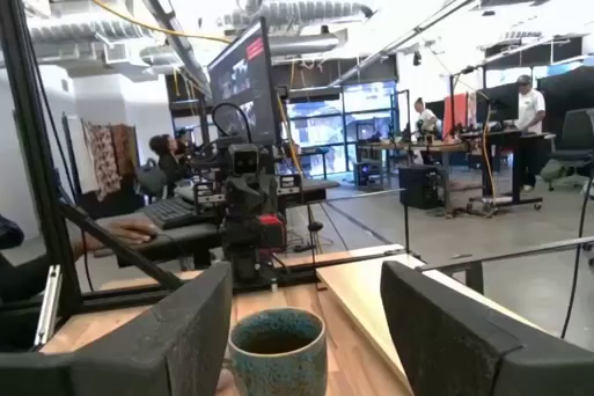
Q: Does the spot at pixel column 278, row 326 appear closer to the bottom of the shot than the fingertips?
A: yes
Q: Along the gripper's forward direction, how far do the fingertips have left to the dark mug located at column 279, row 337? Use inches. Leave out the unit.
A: 10.0
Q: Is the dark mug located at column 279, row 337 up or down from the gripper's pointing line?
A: down
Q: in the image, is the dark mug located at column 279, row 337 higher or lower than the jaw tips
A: lower
